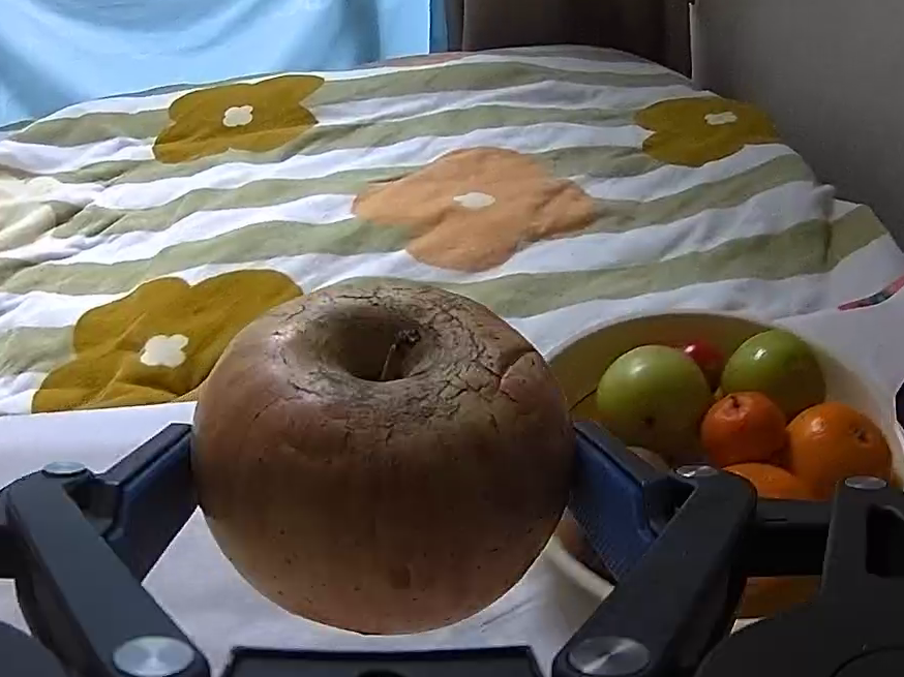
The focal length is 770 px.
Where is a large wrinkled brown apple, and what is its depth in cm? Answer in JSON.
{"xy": [380, 437], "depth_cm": 11.6}
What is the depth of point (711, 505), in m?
0.092
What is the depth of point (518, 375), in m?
0.129
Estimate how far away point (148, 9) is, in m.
1.532
